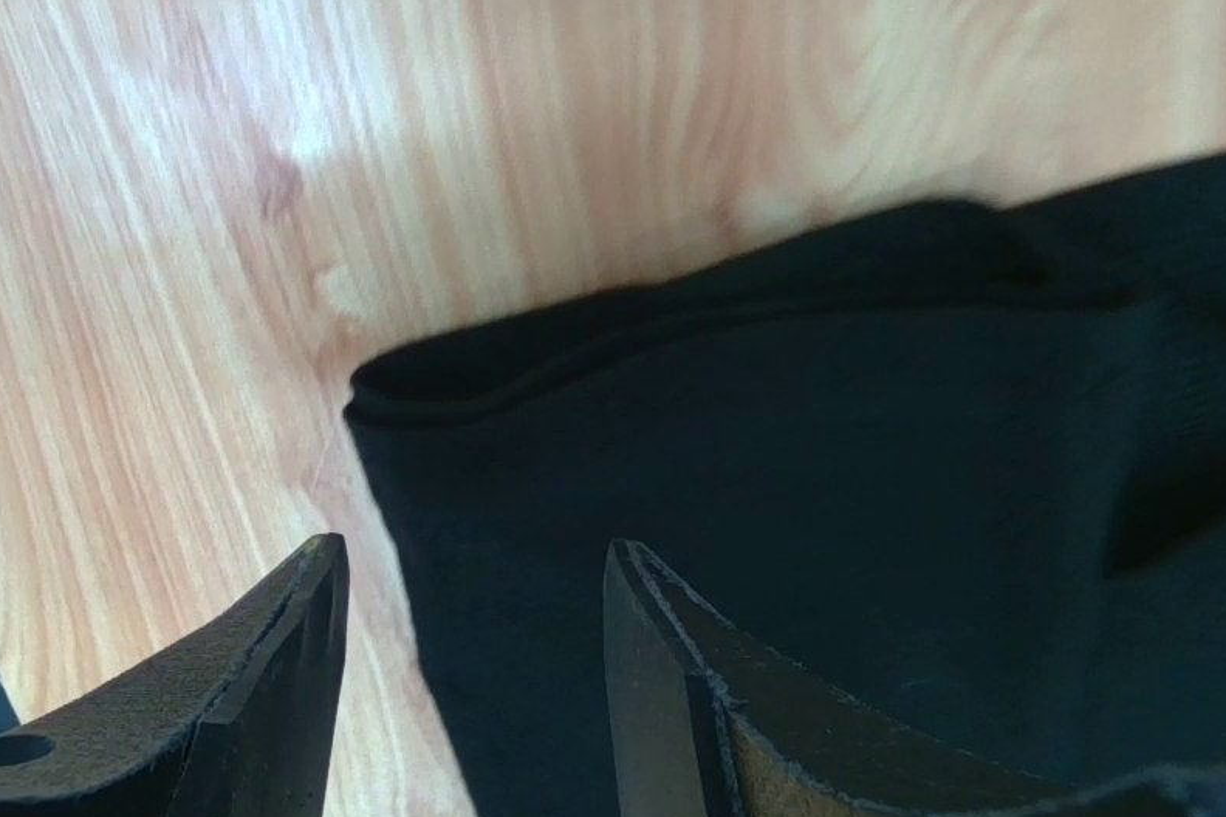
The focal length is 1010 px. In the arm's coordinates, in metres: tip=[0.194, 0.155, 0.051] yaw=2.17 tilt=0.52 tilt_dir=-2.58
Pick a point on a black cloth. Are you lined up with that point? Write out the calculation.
Black cloth: at (1027, 449)
Where the gripper would land: (471, 480)
Error right in the picture ~ 0.101 m
Error up in the picture ~ 0.006 m
Picture right, in the arm's axes = (cos(yaw), sin(yaw)) = (cos(2.17), sin(2.17)) = (-0.564, 0.826)
Picture up, in the arm's axes = (-sin(yaw), cos(yaw)) = (-0.826, -0.564)
Move = error right * picture right + error up * picture up = 0.101 * (-0.564, 0.826) + 0.006 * (-0.826, -0.564) = (-0.062, 0.080) m
Target = tip + move = (0.194, 0.155) + (-0.062, 0.080) = (0.132, 0.235) m
Distance to move = sqrt((-0.062)**2 + 0.080**2) = 0.101 m
Lined up (within 0.02 m)? 0.101 >= 0.02, so no
